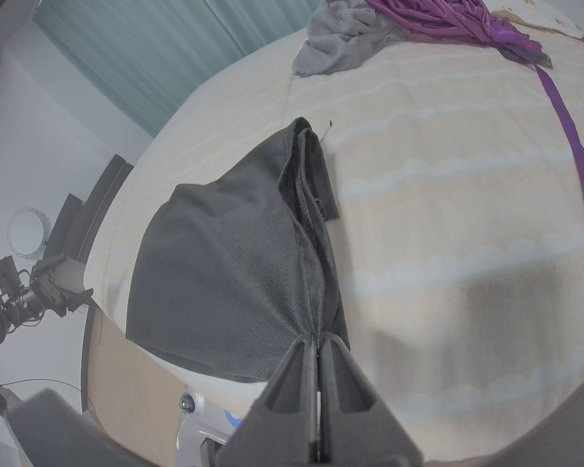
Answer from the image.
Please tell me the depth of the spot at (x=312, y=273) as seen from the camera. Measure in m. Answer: 0.111 metres.
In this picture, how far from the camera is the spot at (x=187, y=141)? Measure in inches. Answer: 18.1 inches.
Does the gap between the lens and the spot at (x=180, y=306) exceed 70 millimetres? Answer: Yes.
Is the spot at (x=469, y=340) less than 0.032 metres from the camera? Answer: No.
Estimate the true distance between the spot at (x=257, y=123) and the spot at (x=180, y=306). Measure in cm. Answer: 27.8 centimetres.
